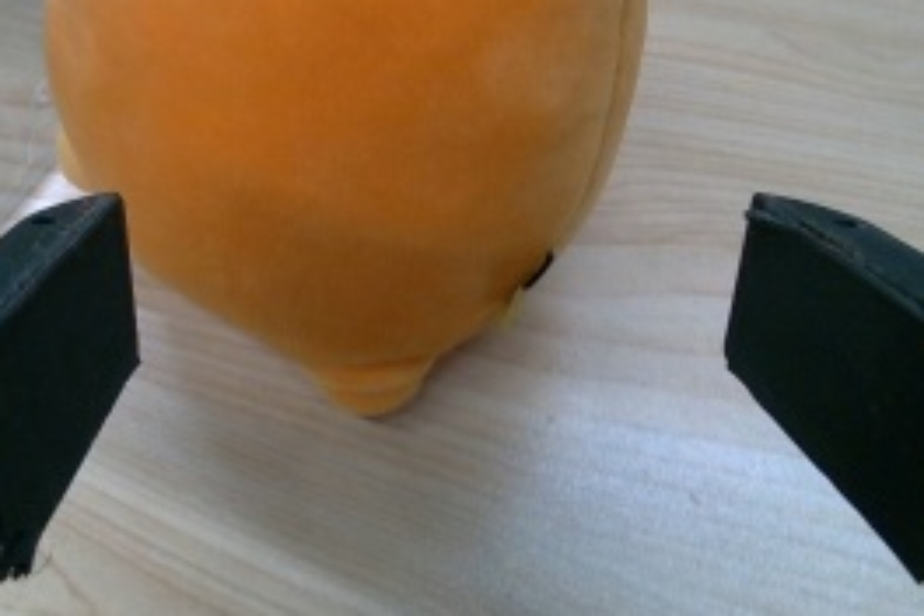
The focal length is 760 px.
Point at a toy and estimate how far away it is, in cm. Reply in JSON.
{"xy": [358, 82], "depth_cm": 11.2}
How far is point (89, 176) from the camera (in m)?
0.144
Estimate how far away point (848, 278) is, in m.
0.078
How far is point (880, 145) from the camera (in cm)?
21.9
